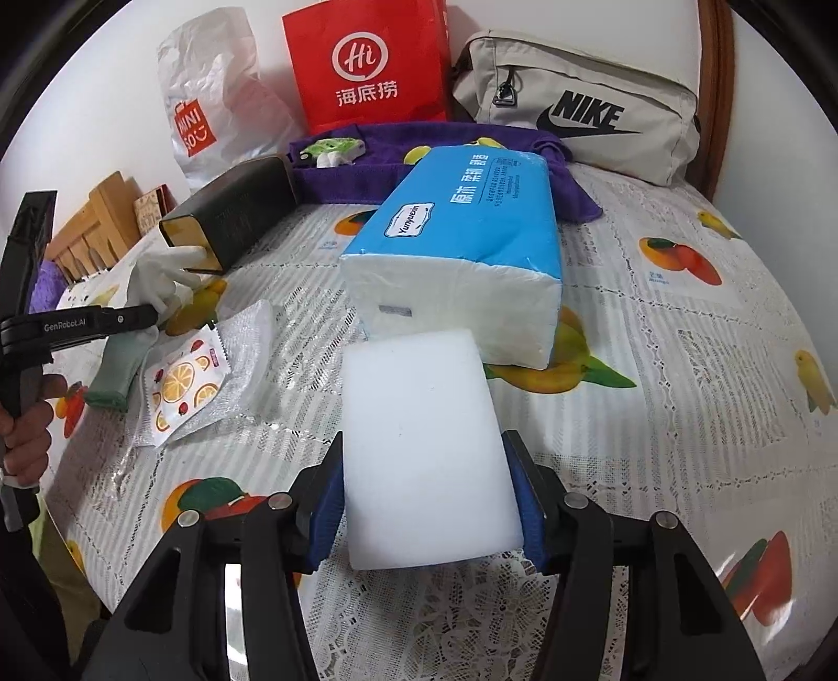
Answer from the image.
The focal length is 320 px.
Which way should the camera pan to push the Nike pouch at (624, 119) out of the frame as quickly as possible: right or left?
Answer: Left
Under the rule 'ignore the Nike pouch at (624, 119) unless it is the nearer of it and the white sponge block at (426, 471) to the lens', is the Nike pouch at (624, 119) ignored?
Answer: Yes
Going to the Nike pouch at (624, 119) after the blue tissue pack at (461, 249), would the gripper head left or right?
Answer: Right
